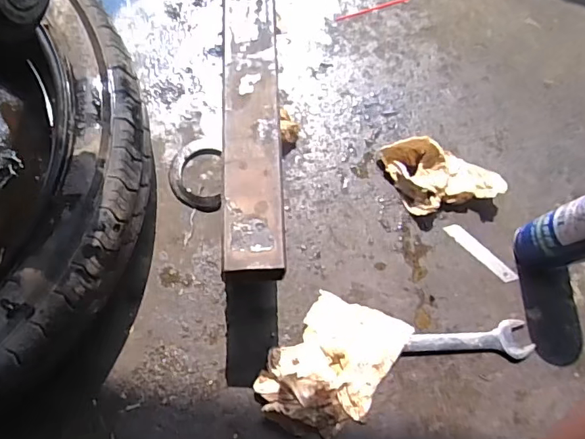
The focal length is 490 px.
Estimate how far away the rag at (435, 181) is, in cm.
62.2
